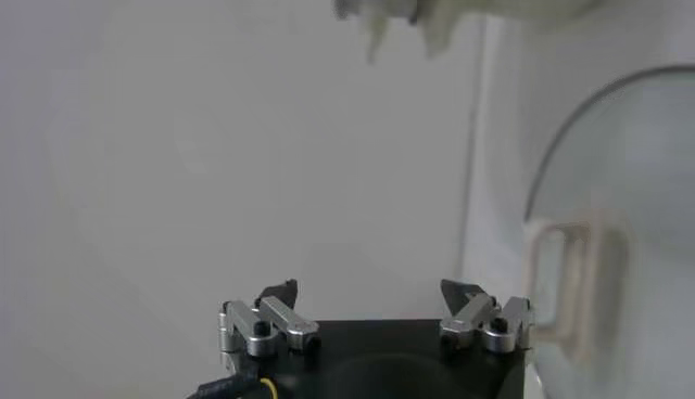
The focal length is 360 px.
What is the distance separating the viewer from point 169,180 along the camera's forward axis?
2.114 feet

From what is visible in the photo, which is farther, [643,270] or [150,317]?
[150,317]

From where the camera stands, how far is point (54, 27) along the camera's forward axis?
23.90 inches

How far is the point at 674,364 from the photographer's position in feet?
0.712

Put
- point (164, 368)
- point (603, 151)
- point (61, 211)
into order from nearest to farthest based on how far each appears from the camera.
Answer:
point (603, 151) → point (61, 211) → point (164, 368)

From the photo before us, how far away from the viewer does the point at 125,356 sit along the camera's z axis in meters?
0.707

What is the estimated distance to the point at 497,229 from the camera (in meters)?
0.494

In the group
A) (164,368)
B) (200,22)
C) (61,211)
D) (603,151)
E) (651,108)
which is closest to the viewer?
(651,108)

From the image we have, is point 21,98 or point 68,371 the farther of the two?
point 68,371

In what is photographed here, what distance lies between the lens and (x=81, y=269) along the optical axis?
67.7cm

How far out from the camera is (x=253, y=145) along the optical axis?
0.632m

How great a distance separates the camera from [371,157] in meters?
0.629

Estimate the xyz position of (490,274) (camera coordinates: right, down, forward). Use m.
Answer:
(0.201, 0.104, 0.514)

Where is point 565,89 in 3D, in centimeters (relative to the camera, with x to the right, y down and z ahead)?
(20.8, -11.0, 34.2)

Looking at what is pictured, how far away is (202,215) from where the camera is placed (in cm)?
65.6

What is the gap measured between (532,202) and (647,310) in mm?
172

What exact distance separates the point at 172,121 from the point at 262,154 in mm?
168

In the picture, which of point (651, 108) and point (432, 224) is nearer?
point (651, 108)

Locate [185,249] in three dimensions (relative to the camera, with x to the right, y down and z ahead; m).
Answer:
(-0.312, 0.088, 0.668)

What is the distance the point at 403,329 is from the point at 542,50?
36.7 cm

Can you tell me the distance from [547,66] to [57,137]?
786 millimetres

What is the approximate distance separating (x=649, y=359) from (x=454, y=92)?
471 millimetres

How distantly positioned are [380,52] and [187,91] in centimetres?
34.0
